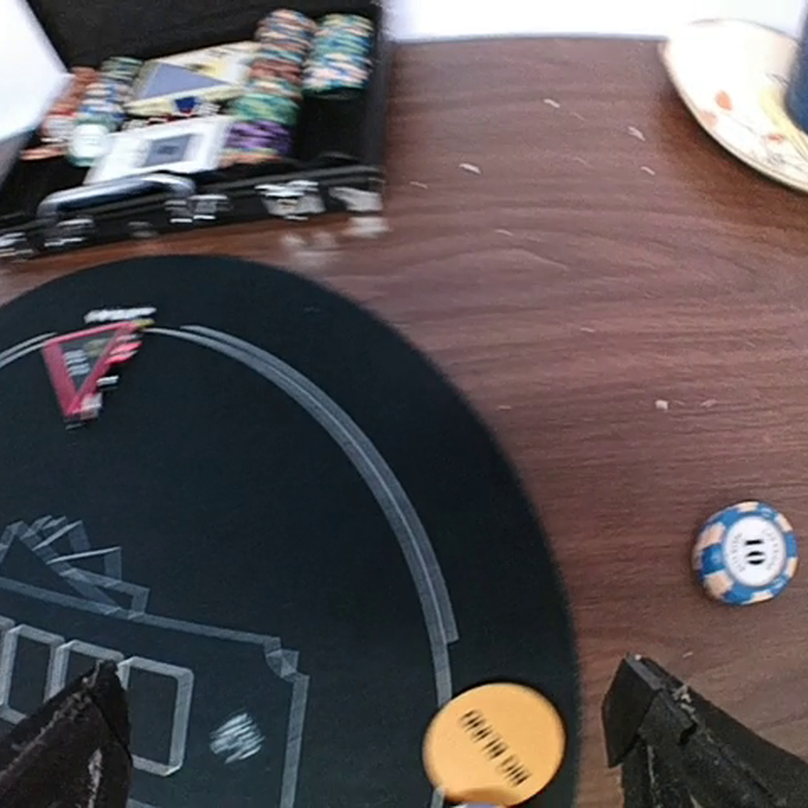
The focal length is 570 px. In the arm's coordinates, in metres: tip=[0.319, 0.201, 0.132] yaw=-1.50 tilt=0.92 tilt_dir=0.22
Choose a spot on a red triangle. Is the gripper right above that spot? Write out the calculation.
Red triangle: pixel (86, 362)
Where the gripper would land: (434, 690)
Offset right in the image: about -0.172 m
Offset up in the image: about 0.157 m
Image right, in the arm's axes = (cos(yaw), sin(yaw)) = (cos(-1.50), sin(-1.50)) = (0.071, -0.997)
Image up, in the arm's axes = (-sin(yaw), cos(yaw)) = (0.997, 0.071)
Move = offset right * image right + offset up * image up = -0.172 * (0.071, -0.997) + 0.157 * (0.997, 0.071) = (0.144, 0.183) m
New position = tip + move = (0.319, 0.201) + (0.144, 0.183) = (0.463, 0.384) m
Distance to move = sqrt(0.144^2 + 0.183^2) = 0.233 m
Lined up (within 0.02 m)? 0.233 >= 0.02, so no
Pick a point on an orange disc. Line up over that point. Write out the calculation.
Orange disc: pixel (494, 739)
Where the gripper would land: (434, 690)
Offset right in the image: about 0.022 m
Offset up in the image: about -0.021 m
Image right, in the arm's axes = (cos(yaw), sin(yaw)) = (cos(-1.50), sin(-1.50)) = (0.071, -0.997)
Image up, in the arm's axes = (-sin(yaw), cos(yaw)) = (0.997, 0.071)
Move = offset right * image right + offset up * image up = 0.022 * (0.071, -0.997) + (-0.021) * (0.997, 0.071) = (-0.019, -0.023) m
New position = tip + move = (0.319, 0.201) + (-0.019, -0.023) = (0.300, 0.178) m
Distance to move = sqrt((-0.019)^2 + (-0.023)^2) = 0.030 m
Lined up before the move (within 0.02 m)? 0.030 >= 0.02, so no
